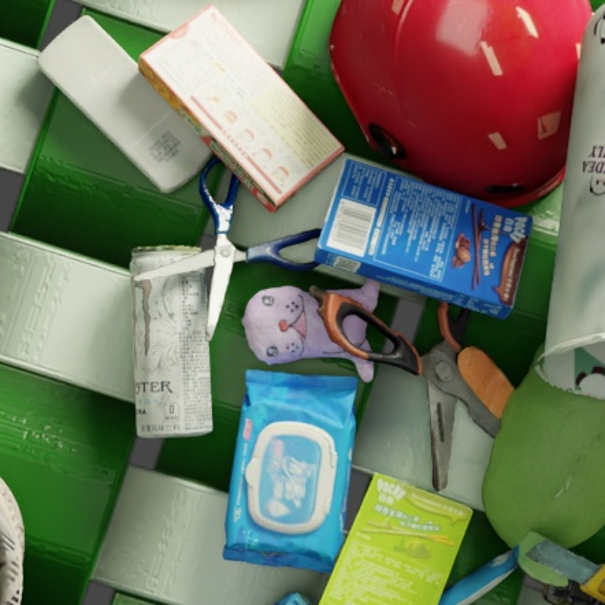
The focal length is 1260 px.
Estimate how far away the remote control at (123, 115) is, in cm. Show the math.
Edge pixels: (57, 35), (196, 174)
True size across the view ≈ 15.6 cm
Size in pixels = √((196 - 57)² + (174 - 35)²) = 197 px
Depth = focal length × true size / size in pixels = 1260 × 15.6 / 197 = 99.8 cm
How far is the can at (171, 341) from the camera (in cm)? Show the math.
Edge pixels: (170, 245), (172, 437)
True size across the view ≈ 14.9 cm
Size in pixels = √((172 - 170)² + (437 - 245)²) = 192 px
Depth = focal length × true size / size in pixels = 1260 × 14.9 / 192 = 97.8 cm
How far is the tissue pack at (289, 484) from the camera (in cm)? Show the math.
Edge pixels: (301, 374), (280, 566)
True size across the view ≈ 15.2 cm
Size in pixels = √((301 - 280)² + (566 - 374)²) = 193 px
Depth = focal length × true size / size in pixels = 1260 × 15.2 / 193 = 99.2 cm
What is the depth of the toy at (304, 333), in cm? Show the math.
Edge pixels: (244, 327), (367, 327)
True size across the view ≈ 9.8 cm
Size in pixels = 367 - 244 = 123 px
Depth = focal length × true size / size in pixels = 1260 × 9.8 / 123 = 100.4 cm
